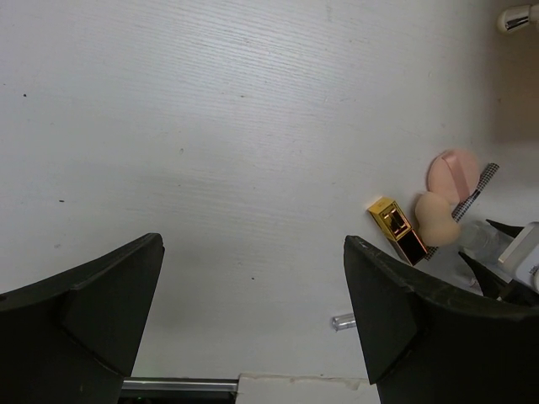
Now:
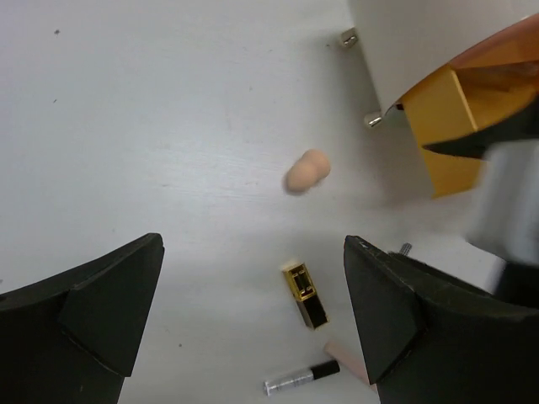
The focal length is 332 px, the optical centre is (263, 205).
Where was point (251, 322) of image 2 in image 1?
[328, 261]
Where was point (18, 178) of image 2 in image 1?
[63, 76]
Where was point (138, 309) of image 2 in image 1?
on the gripper
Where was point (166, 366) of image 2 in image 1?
[237, 297]
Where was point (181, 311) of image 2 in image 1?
[255, 245]
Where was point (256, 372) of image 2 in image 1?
[327, 309]
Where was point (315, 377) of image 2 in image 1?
hidden
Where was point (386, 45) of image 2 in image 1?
out of view
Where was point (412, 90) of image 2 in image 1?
out of view
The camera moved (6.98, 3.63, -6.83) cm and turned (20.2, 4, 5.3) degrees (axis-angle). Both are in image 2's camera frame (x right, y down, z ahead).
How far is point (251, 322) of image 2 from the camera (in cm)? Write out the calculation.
Match in image 1: (328, 261)
Lens distortion: small
Without the rotation = (328, 261) rotated by (-20.2, -4, -5.3) degrees = (322, 387)
Shift in x = 322 - 251 = 71 px
Pixels from centre = 322 - 263 = 59 px
Depth = (focal length × move right - pixels from centre × move ahead) / shift = (332 × 6.98 - 59 × (-6.83)) / 71 = (2317.36 - (-402.97)) / 71 = 2720.33 / 71 = 38.3 cm
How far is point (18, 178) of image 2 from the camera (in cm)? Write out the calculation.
Match in image 1: (63, 76)
Lens distortion: small
Without the rotation = (63, 76) rotated by (-20.2, -4, -5.3) degrees = (38, 215)
Shift in y = 215 - 178 = 37 px
Pixels from centre = 215 - 205 = 10 px
Depth = (focal length × move down - pixels from centre × move ahead) / shift = (332 × 3.63 - 10 × (-6.83)) / 37 = (1205.16 - (-68.3)) / 37 = 1273.46 / 37 = 34.4 cm
